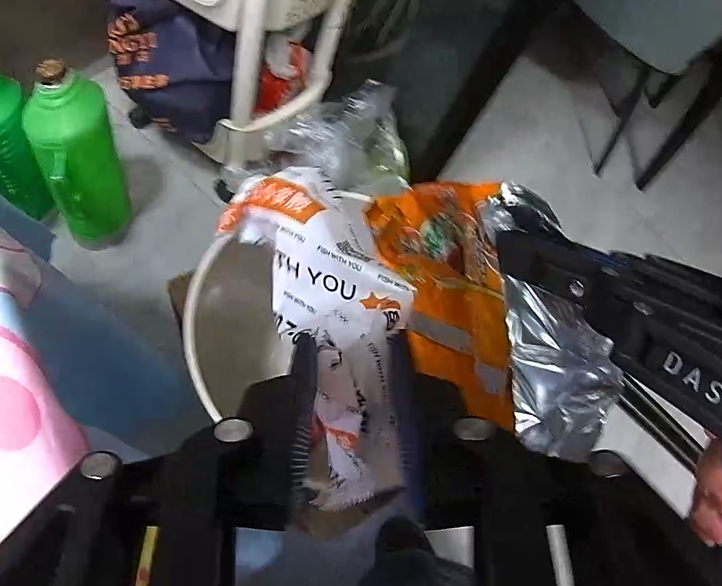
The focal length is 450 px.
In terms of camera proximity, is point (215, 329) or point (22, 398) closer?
point (22, 398)

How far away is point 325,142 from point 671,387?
61.0 cm

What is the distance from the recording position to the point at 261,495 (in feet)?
0.235

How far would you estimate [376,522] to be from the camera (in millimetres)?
672

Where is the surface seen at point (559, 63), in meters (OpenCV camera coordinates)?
(0.797, -0.881, 1.452)

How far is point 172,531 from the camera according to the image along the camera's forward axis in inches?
2.27

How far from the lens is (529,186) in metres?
1.084

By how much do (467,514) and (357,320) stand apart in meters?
0.076

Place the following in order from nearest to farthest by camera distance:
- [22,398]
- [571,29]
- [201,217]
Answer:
[22,398]
[201,217]
[571,29]

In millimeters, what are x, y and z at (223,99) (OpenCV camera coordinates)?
(-213, -293, 612)

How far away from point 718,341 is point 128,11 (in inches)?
28.10

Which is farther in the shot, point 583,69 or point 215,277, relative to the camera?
point 583,69

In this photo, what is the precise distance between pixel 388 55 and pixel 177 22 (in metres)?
0.347

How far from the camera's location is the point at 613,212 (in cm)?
114.5

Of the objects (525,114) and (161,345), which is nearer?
(161,345)

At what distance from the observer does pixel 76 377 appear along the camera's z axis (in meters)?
0.160

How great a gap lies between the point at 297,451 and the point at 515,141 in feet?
4.074

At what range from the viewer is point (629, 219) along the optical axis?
1.160m

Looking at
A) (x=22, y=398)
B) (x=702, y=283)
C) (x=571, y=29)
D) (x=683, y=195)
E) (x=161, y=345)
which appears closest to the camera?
(x=22, y=398)

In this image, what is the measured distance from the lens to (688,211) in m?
1.298

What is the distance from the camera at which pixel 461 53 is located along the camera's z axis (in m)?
0.572

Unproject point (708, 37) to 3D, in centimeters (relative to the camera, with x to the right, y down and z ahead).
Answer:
(91.0, -61.9, 73.0)

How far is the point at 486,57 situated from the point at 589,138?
94.3 centimetres
